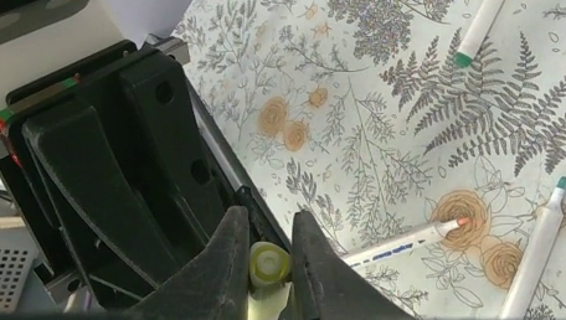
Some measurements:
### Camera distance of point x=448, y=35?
0.393 meters

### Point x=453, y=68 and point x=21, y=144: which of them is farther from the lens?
point x=453, y=68

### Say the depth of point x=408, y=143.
0.392 meters

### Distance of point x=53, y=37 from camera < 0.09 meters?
no

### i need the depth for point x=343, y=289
0.089 meters

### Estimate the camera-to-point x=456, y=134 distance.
0.367 meters

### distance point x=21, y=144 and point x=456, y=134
0.281 meters

